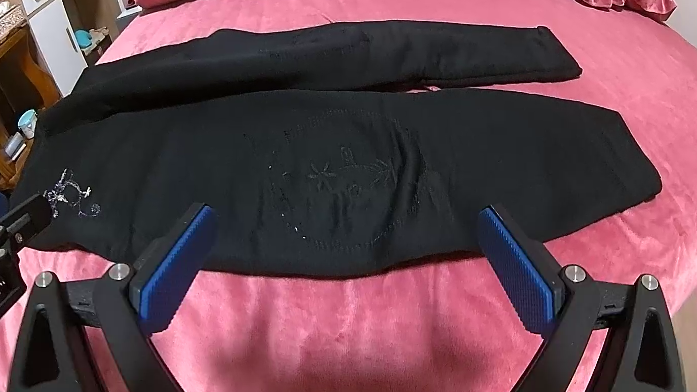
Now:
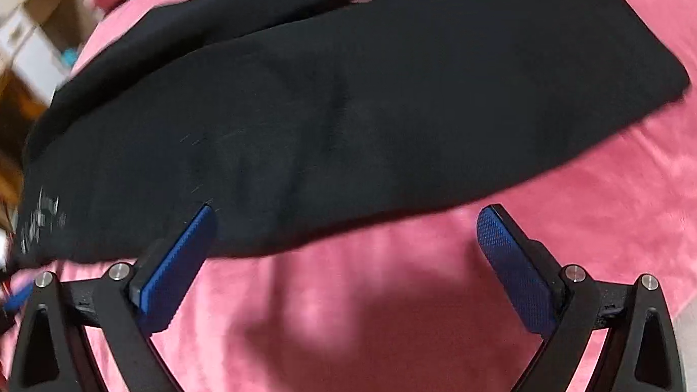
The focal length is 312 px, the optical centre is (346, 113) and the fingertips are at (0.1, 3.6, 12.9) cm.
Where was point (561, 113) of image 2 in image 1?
[567, 200]
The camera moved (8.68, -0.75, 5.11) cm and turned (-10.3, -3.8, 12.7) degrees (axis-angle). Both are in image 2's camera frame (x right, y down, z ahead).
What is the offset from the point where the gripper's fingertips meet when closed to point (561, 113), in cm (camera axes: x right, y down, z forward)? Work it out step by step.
Match in image 1: (567, 200)
Lens distortion: too large to triangulate
Depth ≈ 16.3 cm
Right of the camera ≈ 13.6 cm
Down from the camera ≈ 0.0 cm
From the fingertips = (right, down, depth) - fingertips = (13.6, 0.0, 16.3) - (0.1, 3.6, 12.9) = (13.5, -3.6, 3.4) cm
Would the fingertips close on that exact spot? no
